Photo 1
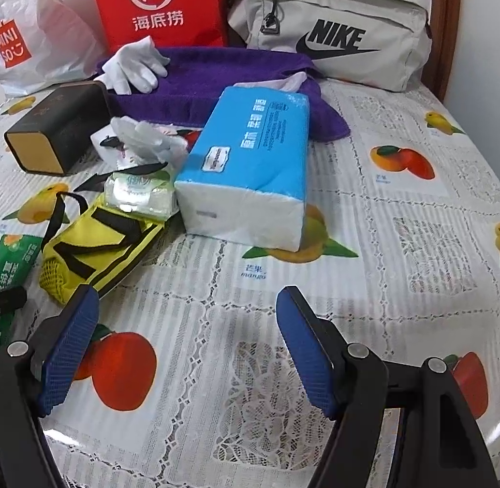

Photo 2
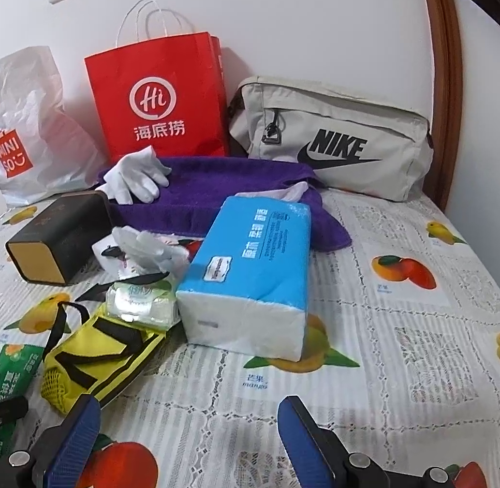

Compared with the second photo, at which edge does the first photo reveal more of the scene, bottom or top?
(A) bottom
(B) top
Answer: A
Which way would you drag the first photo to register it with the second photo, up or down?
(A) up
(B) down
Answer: B
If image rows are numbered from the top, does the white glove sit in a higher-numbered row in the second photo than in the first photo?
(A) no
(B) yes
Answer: B
